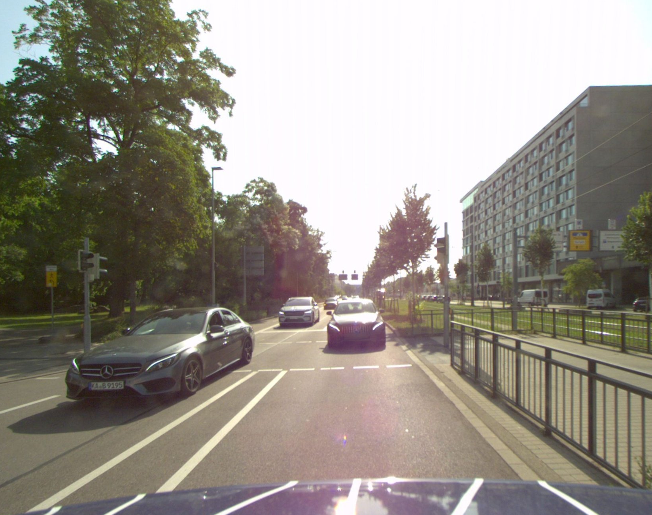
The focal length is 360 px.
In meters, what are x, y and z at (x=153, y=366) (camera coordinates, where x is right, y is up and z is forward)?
(-2.52, -1.64, 5.43)

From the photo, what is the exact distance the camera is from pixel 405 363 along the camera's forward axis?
8.23 metres

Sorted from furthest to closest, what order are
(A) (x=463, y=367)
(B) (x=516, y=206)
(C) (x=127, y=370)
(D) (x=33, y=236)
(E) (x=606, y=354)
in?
(B) (x=516, y=206)
(D) (x=33, y=236)
(E) (x=606, y=354)
(A) (x=463, y=367)
(C) (x=127, y=370)

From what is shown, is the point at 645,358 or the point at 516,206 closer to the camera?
the point at 645,358

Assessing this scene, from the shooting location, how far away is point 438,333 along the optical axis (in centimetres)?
1339

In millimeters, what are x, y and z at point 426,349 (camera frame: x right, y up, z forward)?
(2974, -2694, 10064)

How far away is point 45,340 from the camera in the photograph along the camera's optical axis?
14.5 m

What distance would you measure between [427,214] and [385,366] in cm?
1220

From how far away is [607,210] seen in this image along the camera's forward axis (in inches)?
2113

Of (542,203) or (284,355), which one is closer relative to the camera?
(284,355)

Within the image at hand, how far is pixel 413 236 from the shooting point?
1888 centimetres

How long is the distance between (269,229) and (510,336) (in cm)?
2195

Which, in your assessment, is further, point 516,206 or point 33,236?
point 516,206

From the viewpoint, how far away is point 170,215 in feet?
57.8

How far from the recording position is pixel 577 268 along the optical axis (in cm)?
4345

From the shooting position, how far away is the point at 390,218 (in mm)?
18986

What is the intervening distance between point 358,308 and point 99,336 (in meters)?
10.5

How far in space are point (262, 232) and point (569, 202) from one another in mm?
52864

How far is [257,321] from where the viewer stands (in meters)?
25.1

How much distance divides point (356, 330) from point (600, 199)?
6164cm

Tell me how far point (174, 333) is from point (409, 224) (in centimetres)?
1350

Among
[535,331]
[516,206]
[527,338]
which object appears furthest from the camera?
[516,206]

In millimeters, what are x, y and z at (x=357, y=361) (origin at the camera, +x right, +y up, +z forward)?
(832, -2662, 8926)
